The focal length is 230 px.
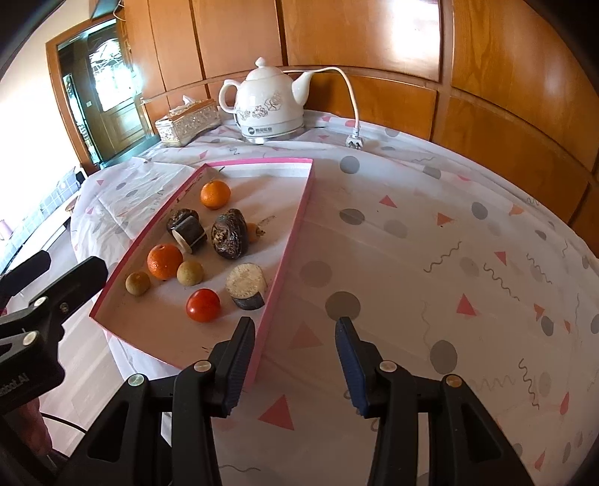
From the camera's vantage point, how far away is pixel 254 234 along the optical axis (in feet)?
0.767

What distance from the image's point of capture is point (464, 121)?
290 mm

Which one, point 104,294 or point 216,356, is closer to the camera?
point 216,356

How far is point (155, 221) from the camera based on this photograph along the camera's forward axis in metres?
0.260

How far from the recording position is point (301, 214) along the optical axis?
0.251 metres

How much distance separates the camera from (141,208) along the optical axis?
13.44 inches

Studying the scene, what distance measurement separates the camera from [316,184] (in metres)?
0.313

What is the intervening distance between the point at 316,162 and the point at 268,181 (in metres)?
0.085

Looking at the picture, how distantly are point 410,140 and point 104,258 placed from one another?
23.32 inches

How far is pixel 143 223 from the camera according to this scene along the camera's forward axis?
12.03 inches

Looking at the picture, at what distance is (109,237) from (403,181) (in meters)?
0.486

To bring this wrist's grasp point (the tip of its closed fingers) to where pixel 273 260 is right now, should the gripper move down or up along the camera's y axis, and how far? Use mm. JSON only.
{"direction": "up", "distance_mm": 37}

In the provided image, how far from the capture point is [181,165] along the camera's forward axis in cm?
41.3

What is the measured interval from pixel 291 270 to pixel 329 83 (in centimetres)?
46.7

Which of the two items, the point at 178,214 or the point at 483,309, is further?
the point at 178,214

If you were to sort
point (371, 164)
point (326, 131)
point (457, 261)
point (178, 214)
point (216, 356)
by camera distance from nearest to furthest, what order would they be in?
1. point (216, 356)
2. point (457, 261)
3. point (178, 214)
4. point (371, 164)
5. point (326, 131)

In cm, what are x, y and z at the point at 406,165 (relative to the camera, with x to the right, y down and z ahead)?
(17.6, -14.9, 30.8)

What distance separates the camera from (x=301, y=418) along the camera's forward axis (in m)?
0.137

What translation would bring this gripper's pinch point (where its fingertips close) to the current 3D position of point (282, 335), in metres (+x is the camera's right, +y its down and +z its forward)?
(-0.011, 0.024, 0.051)

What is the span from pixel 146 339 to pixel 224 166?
11.23 inches

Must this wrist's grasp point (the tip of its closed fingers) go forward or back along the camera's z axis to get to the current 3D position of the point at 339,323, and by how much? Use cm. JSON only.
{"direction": "back", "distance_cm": 2.1}

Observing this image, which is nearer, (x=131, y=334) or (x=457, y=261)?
(x=131, y=334)

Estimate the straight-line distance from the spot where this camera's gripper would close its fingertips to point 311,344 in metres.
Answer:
0.055

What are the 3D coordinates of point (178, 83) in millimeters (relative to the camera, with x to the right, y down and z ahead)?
(-496, -762, 676)

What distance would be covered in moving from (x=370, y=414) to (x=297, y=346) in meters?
0.116

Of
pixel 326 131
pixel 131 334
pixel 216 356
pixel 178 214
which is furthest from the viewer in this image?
pixel 326 131

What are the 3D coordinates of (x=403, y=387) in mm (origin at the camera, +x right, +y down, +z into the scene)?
(36, 42, 62)
